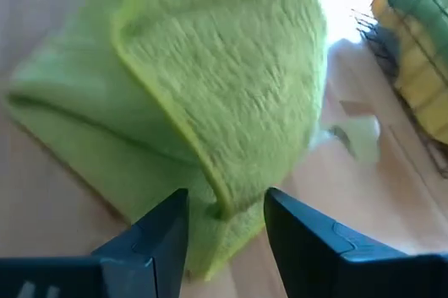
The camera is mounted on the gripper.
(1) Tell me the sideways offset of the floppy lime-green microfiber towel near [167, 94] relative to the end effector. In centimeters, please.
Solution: About 2.2 centimeters left.
